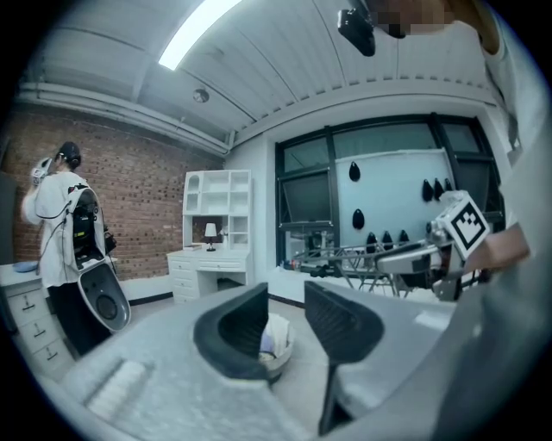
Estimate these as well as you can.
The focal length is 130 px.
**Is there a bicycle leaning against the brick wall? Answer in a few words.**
No, there isn't.

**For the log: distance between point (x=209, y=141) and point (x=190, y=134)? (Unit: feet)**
1.1

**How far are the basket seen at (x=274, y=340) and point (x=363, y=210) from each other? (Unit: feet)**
5.4

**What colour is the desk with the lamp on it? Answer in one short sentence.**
The desk is white.

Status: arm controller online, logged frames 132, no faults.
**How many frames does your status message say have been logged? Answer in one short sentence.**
The status message says 132 frames have been logged.

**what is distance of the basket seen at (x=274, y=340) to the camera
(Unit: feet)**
2.4

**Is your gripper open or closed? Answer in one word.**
Open

